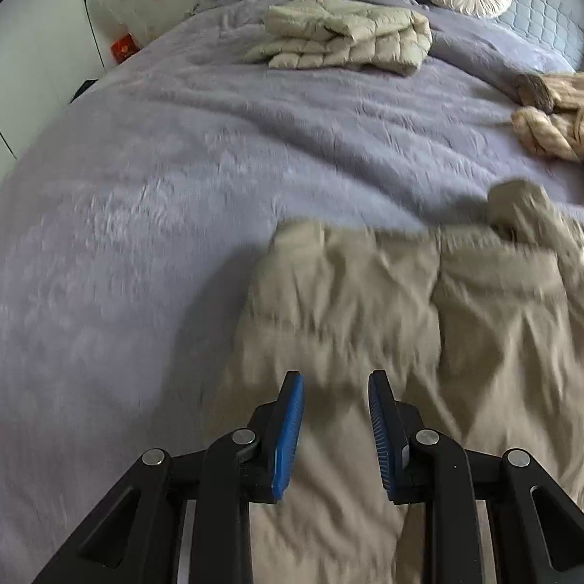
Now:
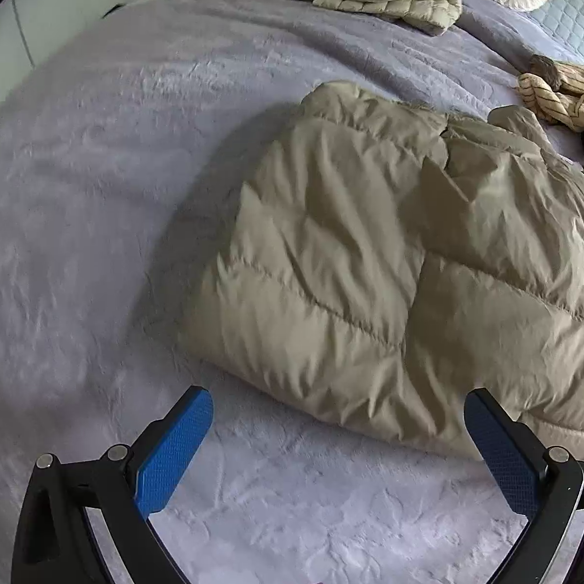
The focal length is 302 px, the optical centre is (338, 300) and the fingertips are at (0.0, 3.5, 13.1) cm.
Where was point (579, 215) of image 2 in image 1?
out of view
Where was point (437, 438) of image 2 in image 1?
out of view
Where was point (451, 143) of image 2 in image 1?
[445, 311]
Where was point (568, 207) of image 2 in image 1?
out of view
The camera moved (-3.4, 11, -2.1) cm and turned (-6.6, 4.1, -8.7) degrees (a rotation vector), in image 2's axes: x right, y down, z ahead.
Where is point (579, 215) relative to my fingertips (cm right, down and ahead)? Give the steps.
Same point in image 1: out of view, so can't triangulate
Estimated depth ≈ 15.6 cm
Right of the camera ≈ 17.0 cm
Down from the camera ≈ -6.0 cm
From the fingertips = (right, down, depth) - fingertips = (17.0, -6.0, 15.6) - (0.0, 3.5, 13.1) = (17.0, -9.5, 2.5) cm
Would closing now pinch that exact spot? no
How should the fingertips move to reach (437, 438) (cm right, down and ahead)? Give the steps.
Same point in image 1: out of view, so can't triangulate
Estimated depth ≈ 13.7 cm
Right of the camera ≈ 5.0 cm
Down from the camera ≈ 7.1 cm
From the fingertips = (right, down, depth) - fingertips = (5.0, 7.1, 13.7) - (0.0, 3.5, 13.1) = (5.0, 3.6, 0.6) cm
Would closing now pinch that exact spot? no
